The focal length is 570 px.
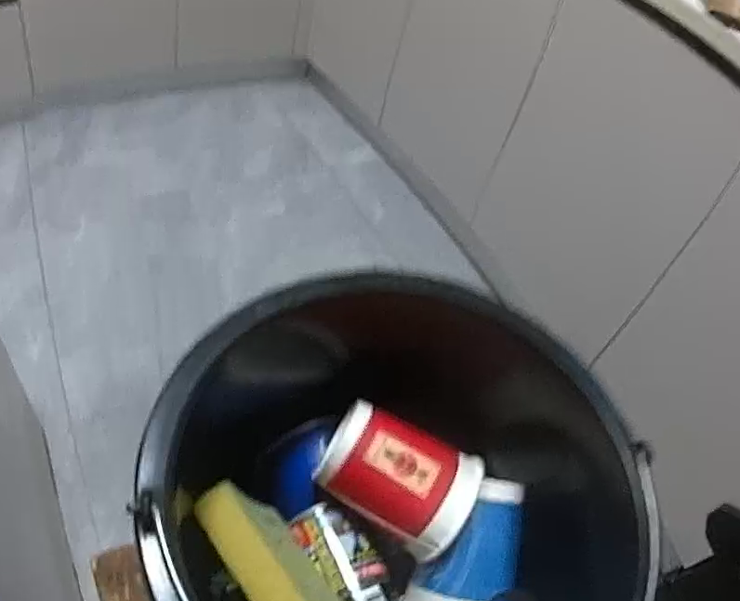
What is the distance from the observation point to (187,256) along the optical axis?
1.195 m

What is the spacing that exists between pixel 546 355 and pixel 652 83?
0.763 metres

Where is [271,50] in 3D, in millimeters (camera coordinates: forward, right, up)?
(1738, -272, 839)

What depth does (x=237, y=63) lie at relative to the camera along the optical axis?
171.3cm

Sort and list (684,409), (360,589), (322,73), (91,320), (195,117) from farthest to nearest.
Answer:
(322,73) → (195,117) → (91,320) → (684,409) → (360,589)

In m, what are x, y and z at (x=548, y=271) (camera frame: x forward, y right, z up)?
(1.162, 0.377, 0.073)

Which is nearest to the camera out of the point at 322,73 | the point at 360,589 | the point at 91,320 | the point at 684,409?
the point at 360,589

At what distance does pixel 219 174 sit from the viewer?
1418 mm

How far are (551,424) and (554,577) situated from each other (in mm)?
86

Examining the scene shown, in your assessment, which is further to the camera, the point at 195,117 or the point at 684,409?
the point at 195,117

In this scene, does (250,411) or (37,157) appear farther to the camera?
(37,157)

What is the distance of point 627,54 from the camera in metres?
0.839

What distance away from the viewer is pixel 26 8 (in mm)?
1211

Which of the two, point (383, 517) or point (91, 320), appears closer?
point (383, 517)

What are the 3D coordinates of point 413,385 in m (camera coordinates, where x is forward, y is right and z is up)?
(0.344, 0.027, -0.050)

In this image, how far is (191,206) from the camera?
1.310 meters

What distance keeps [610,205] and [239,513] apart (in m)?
0.926

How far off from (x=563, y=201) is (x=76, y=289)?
39.38 inches

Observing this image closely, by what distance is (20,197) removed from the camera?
1223mm

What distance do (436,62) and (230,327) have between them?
3.959ft

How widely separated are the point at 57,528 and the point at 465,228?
109.9 cm

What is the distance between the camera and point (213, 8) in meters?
1.526

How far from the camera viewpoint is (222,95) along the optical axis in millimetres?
1706
